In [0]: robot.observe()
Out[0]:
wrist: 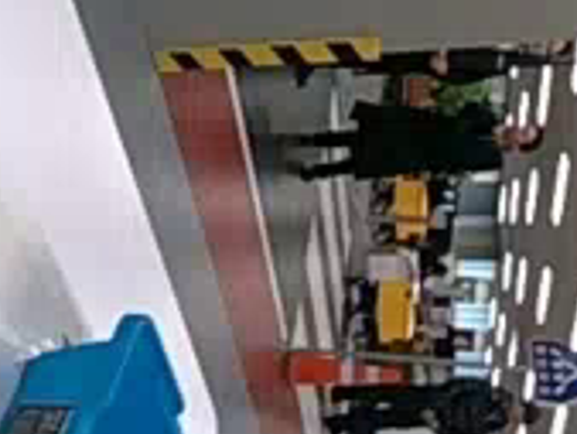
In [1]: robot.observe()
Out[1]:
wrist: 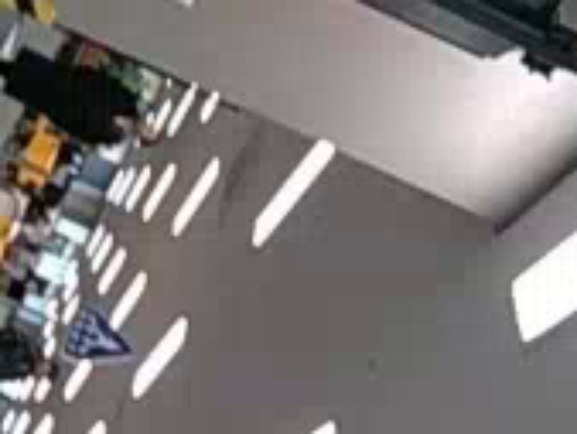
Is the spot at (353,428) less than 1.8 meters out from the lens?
no
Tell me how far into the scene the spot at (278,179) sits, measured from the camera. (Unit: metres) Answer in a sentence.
In this image, the depth of the spot at (278,179) is roughly 6.01 meters.
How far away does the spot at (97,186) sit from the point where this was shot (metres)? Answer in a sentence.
From the lens, the spot at (97,186) is about 10.96 meters away.
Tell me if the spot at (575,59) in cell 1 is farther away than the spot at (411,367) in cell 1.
no
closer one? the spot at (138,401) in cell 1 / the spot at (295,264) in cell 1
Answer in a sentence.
Of the spot at (138,401) in cell 1 and the spot at (295,264) in cell 1, the camera is closer to the spot at (295,264) in cell 1.
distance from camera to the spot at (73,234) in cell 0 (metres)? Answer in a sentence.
The spot at (73,234) in cell 0 appears at a camera distance of 0.50 meters.
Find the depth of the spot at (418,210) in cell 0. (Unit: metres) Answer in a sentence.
In camera coordinates, the spot at (418,210) in cell 0 has a depth of 9.25 meters.
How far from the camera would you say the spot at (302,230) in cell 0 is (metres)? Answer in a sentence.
Measured from the camera, the spot at (302,230) in cell 0 is 5.67 meters away.
